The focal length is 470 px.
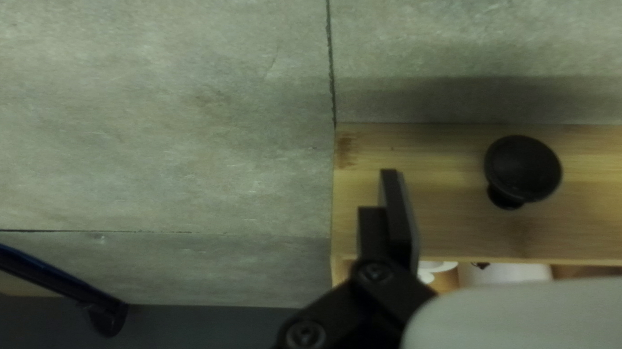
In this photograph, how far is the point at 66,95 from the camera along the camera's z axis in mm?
226

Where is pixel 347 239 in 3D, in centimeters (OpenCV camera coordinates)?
(1.6, 2.8, 20.0)

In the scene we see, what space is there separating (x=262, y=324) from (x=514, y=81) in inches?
22.11

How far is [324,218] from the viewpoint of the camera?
34.6cm

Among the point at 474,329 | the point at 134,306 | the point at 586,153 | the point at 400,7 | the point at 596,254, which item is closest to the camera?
the point at 474,329

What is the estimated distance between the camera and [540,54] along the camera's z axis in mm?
180

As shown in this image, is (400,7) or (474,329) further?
(400,7)

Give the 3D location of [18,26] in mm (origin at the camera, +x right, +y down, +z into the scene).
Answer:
(-112, -57, 186)

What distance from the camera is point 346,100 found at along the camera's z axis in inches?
8.46

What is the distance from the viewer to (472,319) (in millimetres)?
75

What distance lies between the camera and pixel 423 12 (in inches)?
6.50

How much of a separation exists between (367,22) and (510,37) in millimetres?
54

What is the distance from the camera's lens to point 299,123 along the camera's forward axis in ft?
0.763

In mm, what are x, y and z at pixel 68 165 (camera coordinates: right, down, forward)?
(-146, -6, 293)

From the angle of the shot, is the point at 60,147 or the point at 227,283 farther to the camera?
the point at 227,283

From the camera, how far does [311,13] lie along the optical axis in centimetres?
16.8

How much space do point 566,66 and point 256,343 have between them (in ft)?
1.918

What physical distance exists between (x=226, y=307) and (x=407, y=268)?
0.616m

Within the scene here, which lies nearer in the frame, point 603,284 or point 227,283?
point 603,284

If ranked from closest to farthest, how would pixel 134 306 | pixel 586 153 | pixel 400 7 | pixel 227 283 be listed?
1. pixel 400 7
2. pixel 586 153
3. pixel 227 283
4. pixel 134 306

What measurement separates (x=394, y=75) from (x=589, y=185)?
0.330 feet

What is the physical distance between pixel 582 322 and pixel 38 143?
11.01 inches

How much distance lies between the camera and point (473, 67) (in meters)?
0.189
